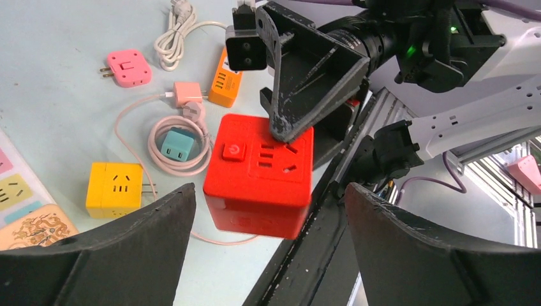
Q: Which wording, farther from or closer to, turns 'the red cube at column 258, row 181 is ___ the lens than the teal cube at column 177, row 146' into an incorrect statement? Return JSON.
A: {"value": "farther from"}
Q: Suppose a laser rangefinder on the camera measures both. Which reflection returns sooner, the red cube at column 258, row 181 or the teal cube at column 177, row 146? Return JSON.
A: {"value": "the red cube"}
Q: If only the right half of the picture were kept, would the teal cube at column 177, row 146 be cropped out? Return JSON.
A: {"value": "yes"}
